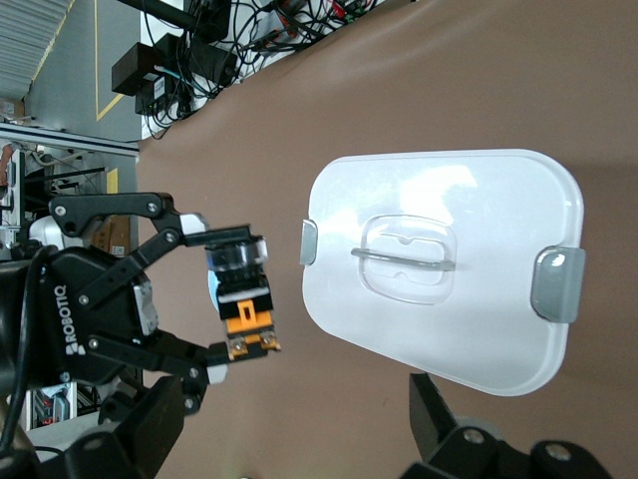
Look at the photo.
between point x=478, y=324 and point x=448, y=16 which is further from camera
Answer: Looks like point x=448, y=16.
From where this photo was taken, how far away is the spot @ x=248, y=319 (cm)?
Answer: That's 19.7 centimeters.
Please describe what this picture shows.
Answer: The picture shows a white plastic lid with grey clips and a handle on a brown surface, with black robotic arm parts at the left and bottom and a tangle of dark cables at the top.
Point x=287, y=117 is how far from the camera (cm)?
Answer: Looks like 81.4 centimeters.
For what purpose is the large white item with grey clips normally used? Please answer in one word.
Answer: Covering
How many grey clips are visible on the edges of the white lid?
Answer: Two clips
